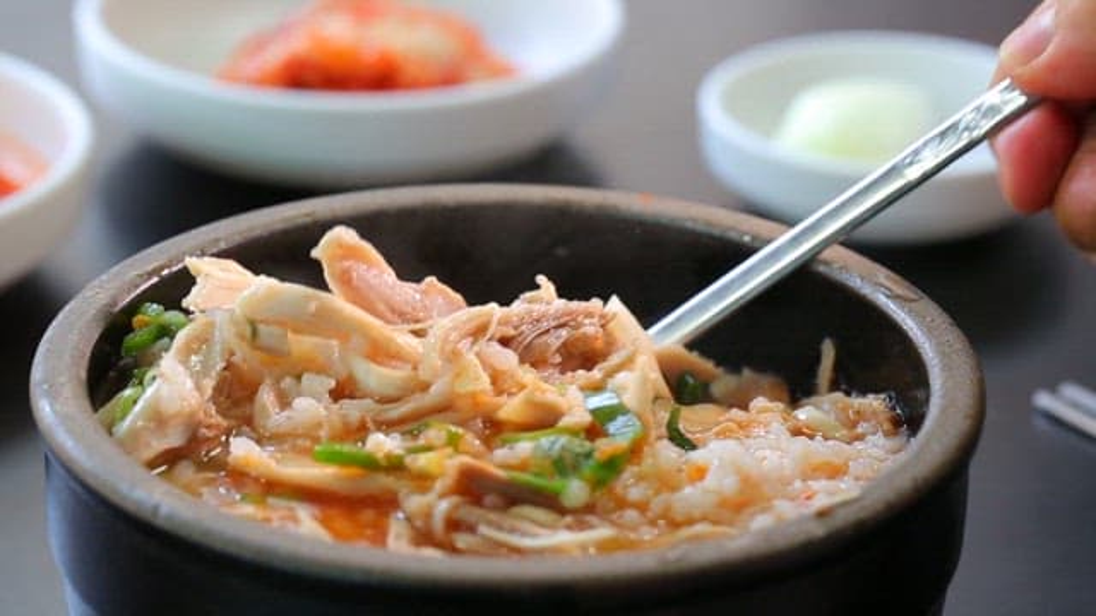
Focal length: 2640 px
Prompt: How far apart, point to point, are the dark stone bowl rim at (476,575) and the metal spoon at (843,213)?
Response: approximately 152 millimeters

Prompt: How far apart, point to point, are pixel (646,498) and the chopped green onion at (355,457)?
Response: approximately 50 millimeters

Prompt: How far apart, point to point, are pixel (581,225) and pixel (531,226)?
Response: approximately 10 millimeters

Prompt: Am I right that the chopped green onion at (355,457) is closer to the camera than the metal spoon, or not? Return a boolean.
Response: true

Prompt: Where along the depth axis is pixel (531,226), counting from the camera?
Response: approximately 541 millimeters

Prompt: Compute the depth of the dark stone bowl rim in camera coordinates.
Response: approximately 407 millimeters

